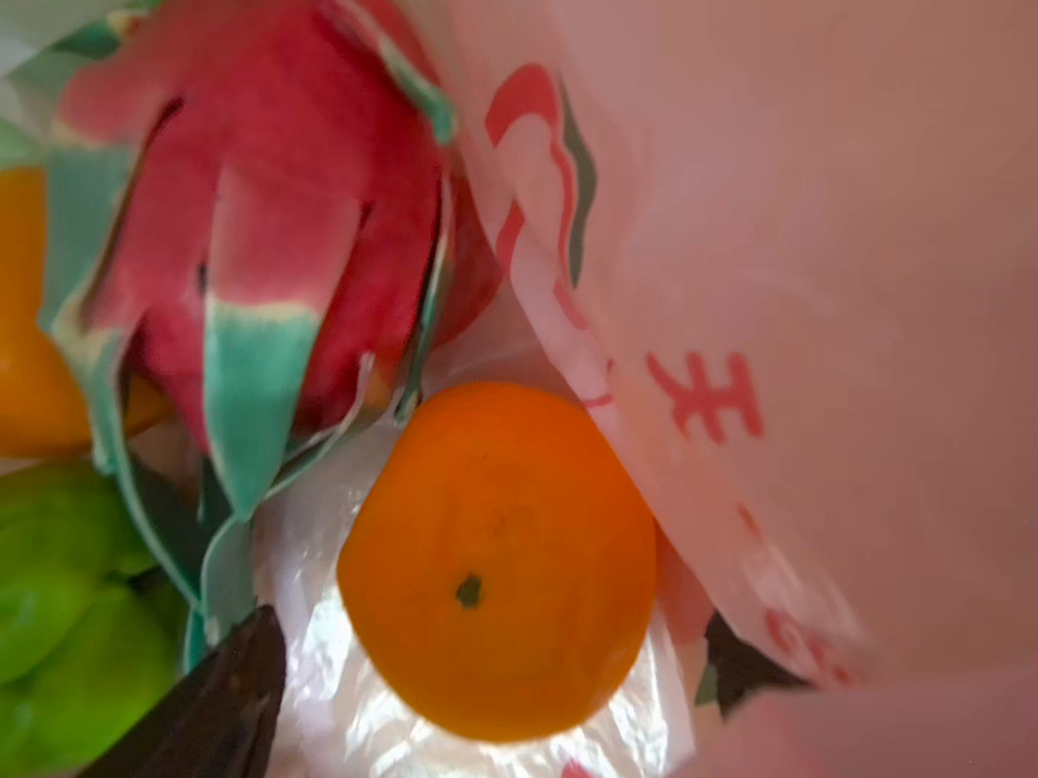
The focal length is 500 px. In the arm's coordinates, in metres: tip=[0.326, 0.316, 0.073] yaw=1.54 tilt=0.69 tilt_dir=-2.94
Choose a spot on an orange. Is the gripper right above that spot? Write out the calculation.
Orange: at (499, 560)
Where the gripper would land: (502, 615)
Error right in the image ~ 0.000 m
Error up in the image ~ 0.010 m
Image right, in the arm's axes = (cos(yaw), sin(yaw)) = (cos(1.54), sin(1.54)) = (0.031, 1.000)
Image up, in the arm's axes = (-sin(yaw), cos(yaw)) = (-1.000, 0.031)
Move = error right * image right + error up * image up = 0.000 * (0.031, 1.000) + 0.010 * (-1.000, 0.031) = (-0.010, 0.000) m
Goal = tip + move = (0.326, 0.316) + (-0.010, 0.000) = (0.316, 0.316) m
Length of the move = sqrt((-0.010)**2 + 0.000**2) = 0.010 m
Lined up (within 0.02 m)? 0.010 < 0.02, so yes
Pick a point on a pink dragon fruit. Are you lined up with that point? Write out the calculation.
Pink dragon fruit: at (282, 207)
Where the gripper would land: (502, 615)
Error right in the image ~ -0.035 m
Error up in the image ~ 0.073 m
Image right, in the arm's axes = (cos(yaw), sin(yaw)) = (cos(1.54), sin(1.54)) = (0.031, 1.000)
Image up, in the arm's axes = (-sin(yaw), cos(yaw)) = (-1.000, 0.031)
Move = error right * image right + error up * image up = -0.035 * (0.031, 1.000) + 0.073 * (-1.000, 0.031) = (-0.074, -0.033) m
Goal = tip + move = (0.326, 0.316) + (-0.074, -0.033) = (0.252, 0.283) m
Length of the move = sqrt((-0.074)**2 + (-0.033)**2) = 0.081 m
Lined up (within 0.02 m)? 0.081 >= 0.02, so no
